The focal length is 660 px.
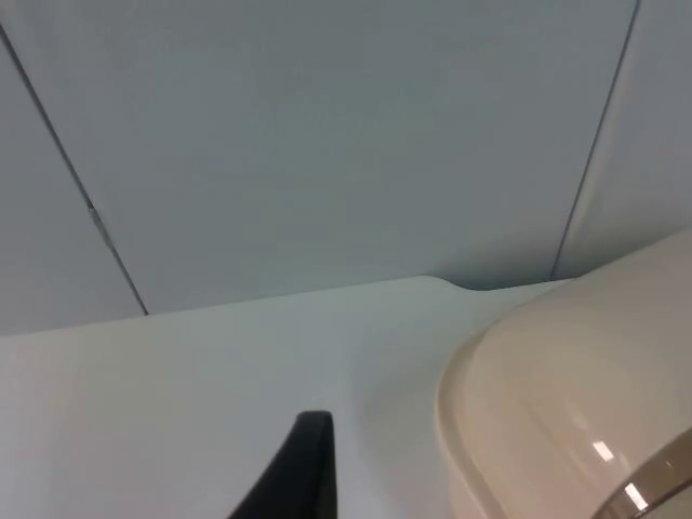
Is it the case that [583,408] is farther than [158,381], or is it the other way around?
[158,381]

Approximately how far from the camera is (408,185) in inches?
21.36

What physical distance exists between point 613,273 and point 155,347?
404mm

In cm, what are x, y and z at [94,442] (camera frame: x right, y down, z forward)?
(-20.7, 13.9, 54.2)

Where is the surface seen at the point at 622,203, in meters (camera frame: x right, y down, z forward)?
(0.247, -0.061, 0.607)

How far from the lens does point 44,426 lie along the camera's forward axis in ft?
1.816

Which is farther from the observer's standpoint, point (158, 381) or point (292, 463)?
point (158, 381)

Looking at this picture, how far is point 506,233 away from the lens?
2.016ft

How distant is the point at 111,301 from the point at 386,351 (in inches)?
9.82

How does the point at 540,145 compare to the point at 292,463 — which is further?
the point at 540,145

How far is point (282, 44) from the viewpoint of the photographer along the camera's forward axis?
423mm

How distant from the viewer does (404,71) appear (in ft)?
1.494

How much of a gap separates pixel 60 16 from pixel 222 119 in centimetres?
11.6

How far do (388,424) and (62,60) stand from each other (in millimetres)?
354

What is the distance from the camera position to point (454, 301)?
620 mm

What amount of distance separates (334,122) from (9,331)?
362 mm

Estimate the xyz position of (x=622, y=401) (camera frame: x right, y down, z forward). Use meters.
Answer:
(0.118, 0.057, 0.291)

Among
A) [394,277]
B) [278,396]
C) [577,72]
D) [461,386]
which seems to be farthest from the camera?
[394,277]

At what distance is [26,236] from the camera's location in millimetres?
517

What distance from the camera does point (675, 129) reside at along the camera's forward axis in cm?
54.4

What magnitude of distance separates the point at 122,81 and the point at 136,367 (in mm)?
265

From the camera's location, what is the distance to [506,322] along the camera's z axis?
1.205 feet

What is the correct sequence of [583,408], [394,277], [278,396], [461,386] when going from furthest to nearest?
1. [394,277]
2. [278,396]
3. [461,386]
4. [583,408]
